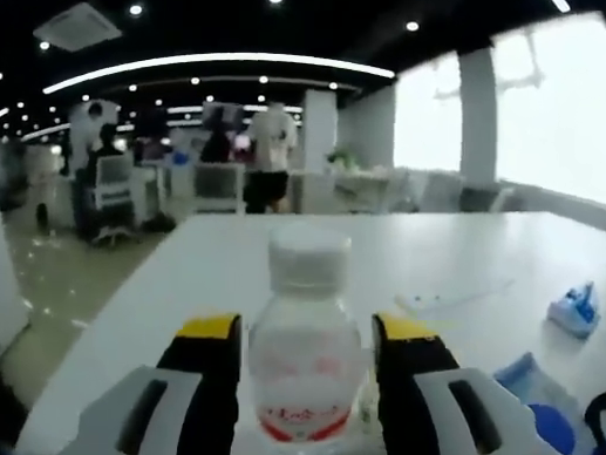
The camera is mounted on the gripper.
Operator: How far back from the lens is the point at <468, 198>? In centimetres, please.
Robot: 211 centimetres
Operator: By what amount is the point at <154, 162> deeper than the point at <312, 319>? In centimetres, please.
Robot: 262 centimetres
Operator: Check whether the point at <479, 246> lies at a greater depth than the point at <264, 283>.
Robot: yes
